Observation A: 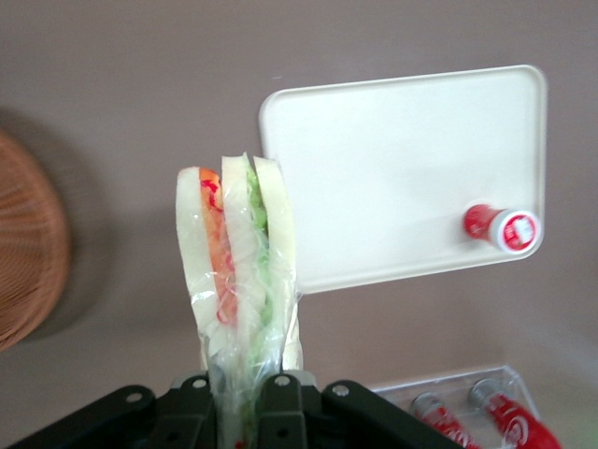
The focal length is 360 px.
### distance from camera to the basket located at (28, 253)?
43.7 cm

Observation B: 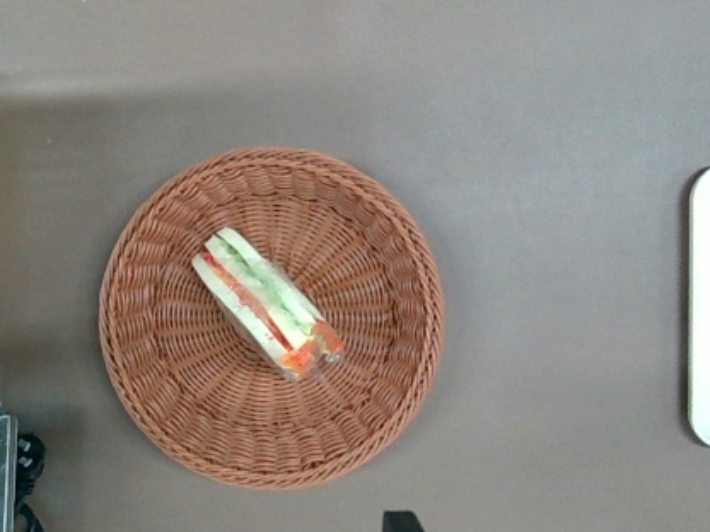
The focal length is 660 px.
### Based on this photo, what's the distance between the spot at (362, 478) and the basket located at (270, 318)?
21.7 cm

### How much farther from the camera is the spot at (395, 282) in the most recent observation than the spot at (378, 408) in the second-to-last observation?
49.9 cm

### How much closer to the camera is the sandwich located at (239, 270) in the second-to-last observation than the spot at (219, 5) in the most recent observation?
45.5 cm

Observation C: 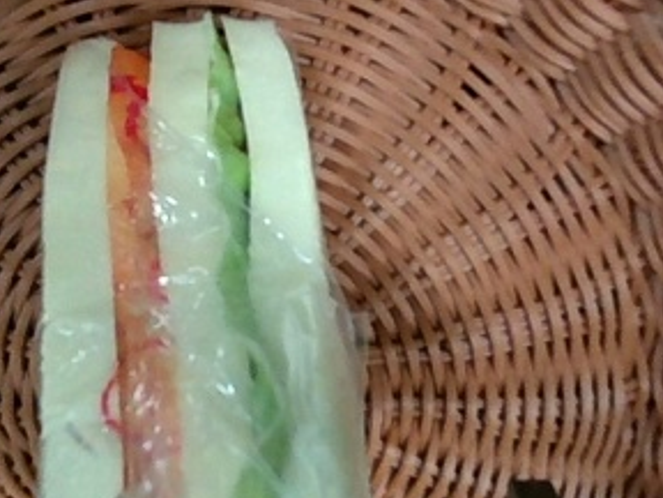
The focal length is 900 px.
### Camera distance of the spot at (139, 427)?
14.5 cm

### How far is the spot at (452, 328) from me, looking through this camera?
21.6 cm

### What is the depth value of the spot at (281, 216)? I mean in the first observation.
15.8 cm

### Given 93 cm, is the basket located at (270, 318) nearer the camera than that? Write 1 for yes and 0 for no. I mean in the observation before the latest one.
1

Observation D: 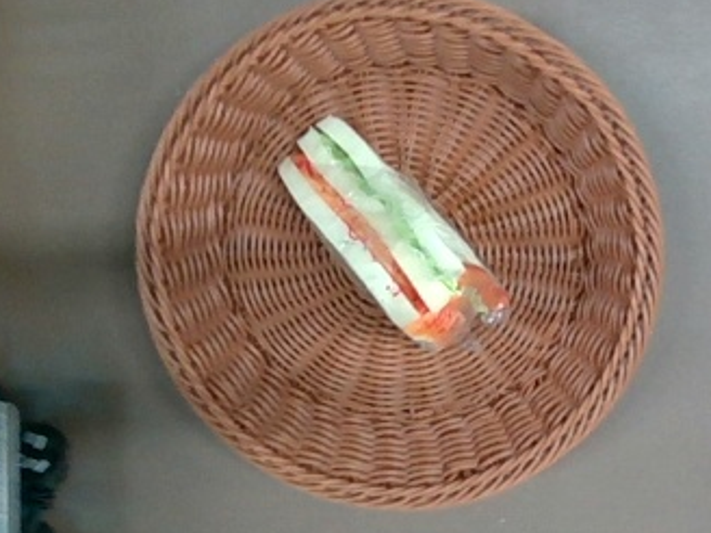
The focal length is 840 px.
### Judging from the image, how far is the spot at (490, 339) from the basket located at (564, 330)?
4.5 cm

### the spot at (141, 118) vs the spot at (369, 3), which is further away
the spot at (141, 118)

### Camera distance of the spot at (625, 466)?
53.0 cm

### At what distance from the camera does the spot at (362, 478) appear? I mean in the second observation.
62.7 cm

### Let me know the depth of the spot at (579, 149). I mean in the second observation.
63.0 cm

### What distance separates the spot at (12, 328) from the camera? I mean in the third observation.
22.4 cm

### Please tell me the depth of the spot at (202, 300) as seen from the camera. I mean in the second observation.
59.2 cm

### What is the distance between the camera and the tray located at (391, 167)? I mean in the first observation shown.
48.5 cm

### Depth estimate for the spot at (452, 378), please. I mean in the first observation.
55.7 cm

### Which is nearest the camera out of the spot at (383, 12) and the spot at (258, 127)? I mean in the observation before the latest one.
the spot at (258, 127)

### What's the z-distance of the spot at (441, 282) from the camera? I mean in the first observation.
52.6 cm

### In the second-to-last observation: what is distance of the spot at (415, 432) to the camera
22.5 cm

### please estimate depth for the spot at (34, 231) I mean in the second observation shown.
58.8 cm

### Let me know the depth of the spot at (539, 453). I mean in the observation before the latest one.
22.4 cm

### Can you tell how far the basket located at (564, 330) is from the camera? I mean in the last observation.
50.4 cm

